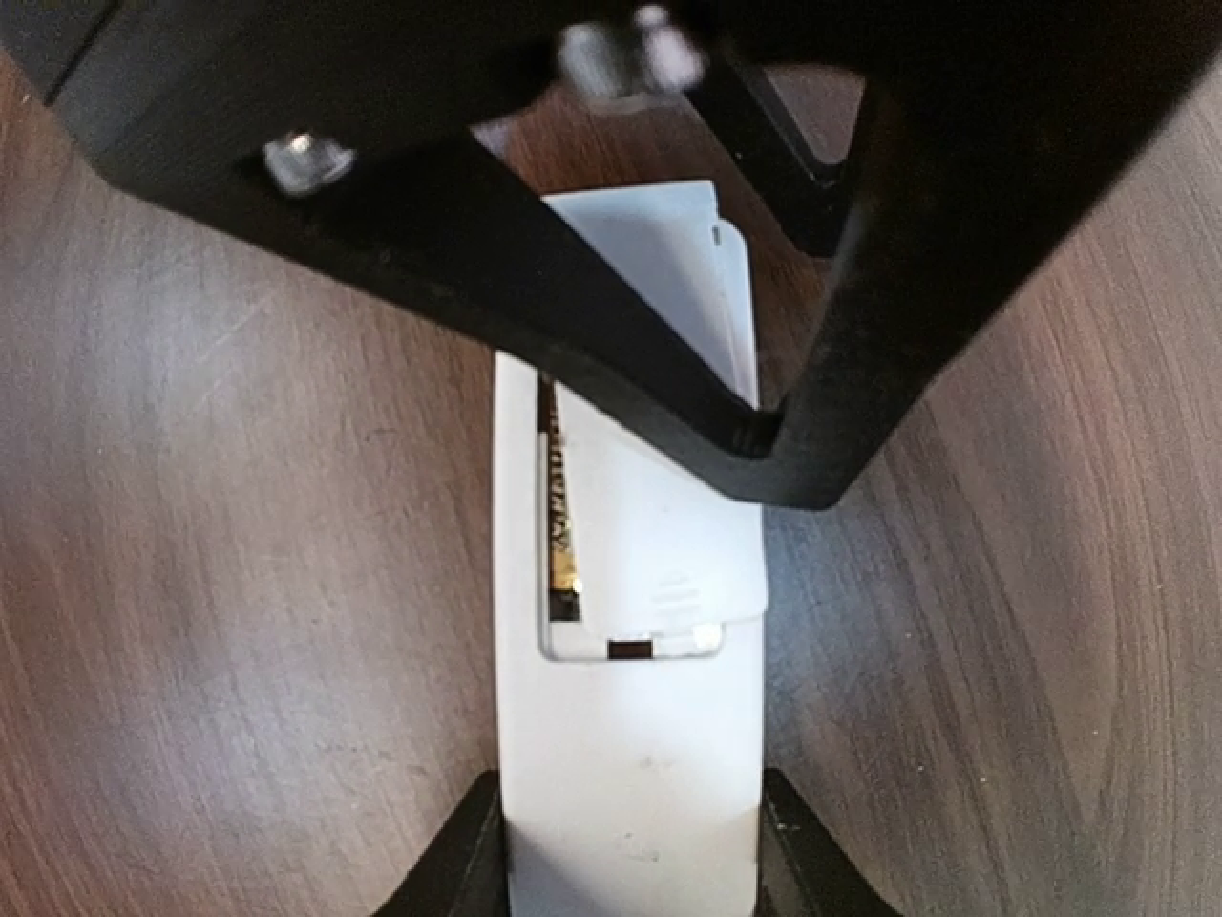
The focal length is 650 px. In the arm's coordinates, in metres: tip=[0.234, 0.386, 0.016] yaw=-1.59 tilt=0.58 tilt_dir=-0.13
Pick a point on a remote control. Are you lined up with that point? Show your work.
Remote control: at (631, 803)
Where the gripper would land: (630, 801)
Error right in the picture ~ -0.001 m
Error up in the picture ~ 0.006 m
Picture right, in the arm's axes = (cos(yaw), sin(yaw)) = (cos(-1.59), sin(-1.59)) = (-0.019, -1.000)
Picture up, in the arm's axes = (-sin(yaw), cos(yaw)) = (1.000, -0.019)
Move = error right * picture right + error up * picture up = -0.001 * (-0.019, -1.000) + 0.006 * (1.000, -0.019) = (0.006, 0.001) m
New position = tip + move = (0.234, 0.386) + (0.006, 0.001) = (0.240, 0.387) m
Distance to move = sqrt(0.006**2 + 0.001**2) = 0.006 m
Lined up (within 0.02 m)? 0.006 < 0.02, so yes
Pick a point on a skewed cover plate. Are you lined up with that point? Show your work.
Skewed cover plate: at (669, 545)
Where the gripper would land: (630, 801)
Error right in the picture ~ 0.003 m
Error up in the picture ~ 0.040 m
Picture right, in the arm's axes = (cos(yaw), sin(yaw)) = (cos(-1.59), sin(-1.59)) = (-0.019, -1.000)
Picture up, in the arm's axes = (-sin(yaw), cos(yaw)) = (1.000, -0.019)
Move = error right * picture right + error up * picture up = 0.003 * (-0.019, -1.000) + 0.040 * (1.000, -0.019) = (0.040, -0.004) m
New position = tip + move = (0.234, 0.386) + (0.040, -0.004) = (0.274, 0.382) m
Distance to move = sqrt(0.040**2 + (-0.004)**2) = 0.040 m
Lined up (within 0.02 m)? 0.040 >= 0.02, so no
